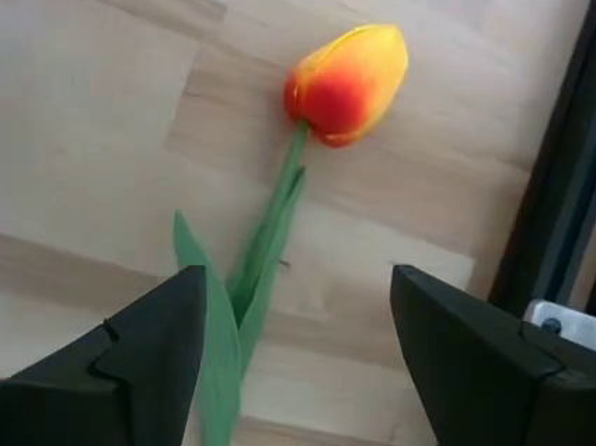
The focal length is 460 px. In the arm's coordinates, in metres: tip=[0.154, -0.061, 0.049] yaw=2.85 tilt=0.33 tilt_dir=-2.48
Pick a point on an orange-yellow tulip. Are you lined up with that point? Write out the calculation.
Orange-yellow tulip: at (342, 83)
Where the gripper would land: (262, 245)
Gap right in the image ≈ 0.024 m
Gap up in the image ≈ 0.056 m
Image right, in the arm's axes = (cos(yaw), sin(yaw)) = (cos(2.85), sin(2.85)) = (-0.958, 0.287)
Image up, in the arm's axes = (-sin(yaw), cos(yaw)) = (-0.287, -0.958)
Move = gap right × image right + gap up × image up = 0.024 × (-0.958, 0.287) + 0.056 × (-0.287, -0.958) = (-0.039, -0.047) m
Goal = tip + move = (0.154, -0.061) + (-0.039, -0.047) = (0.115, -0.108) m
Length of the move = √((-0.039)² + (-0.047)²) = 0.061 m
Lined up (within 0.02 m)? 0.061 ≥ 0.02, so no
